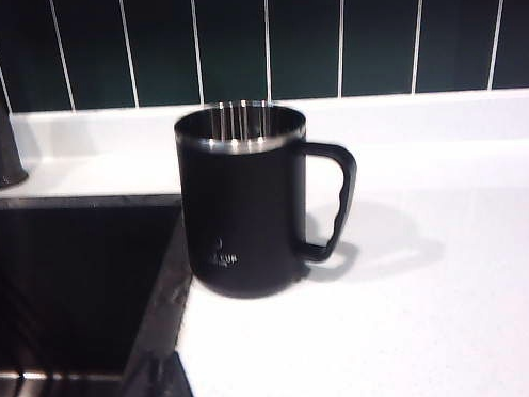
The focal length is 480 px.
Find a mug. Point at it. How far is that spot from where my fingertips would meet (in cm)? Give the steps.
Where the fingertips would meet: pixel (167, 372), depth ≈ 9.6 cm
Mug: pixel (243, 152), depth ≈ 28.1 cm
Forward = object depth - fingertip depth = 28.1 - 9.6 = 18.5 cm
Right of the fingertips ≈ 2.7 cm
Down from the fingertips ≈ -5.5 cm
Total distance = √(forward² + right² + down²) = √(18.5² + 2.7² + (-5.5)²) = 19.5 cm
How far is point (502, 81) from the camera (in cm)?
51.3
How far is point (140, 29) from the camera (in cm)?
52.9
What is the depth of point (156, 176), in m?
0.522
